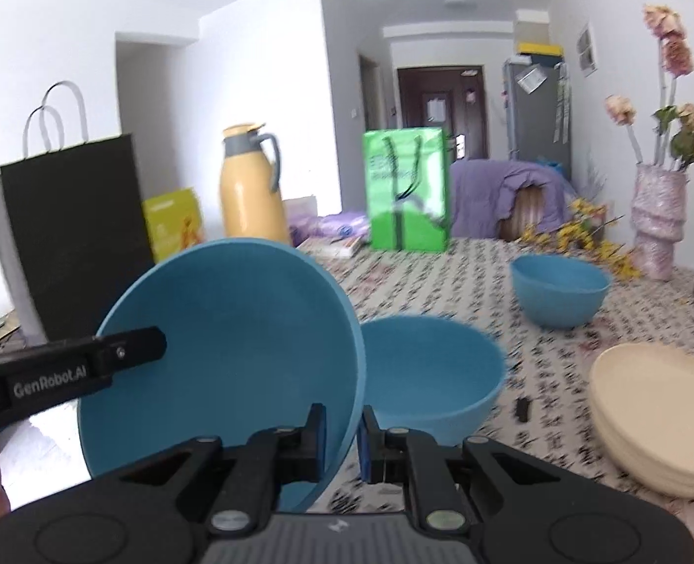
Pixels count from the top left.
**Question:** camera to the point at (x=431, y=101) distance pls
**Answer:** 4.49 m

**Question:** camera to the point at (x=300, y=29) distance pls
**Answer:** 2.59 m

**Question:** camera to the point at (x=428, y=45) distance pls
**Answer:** 4.15 m

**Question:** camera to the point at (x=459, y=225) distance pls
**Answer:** 1.34 m

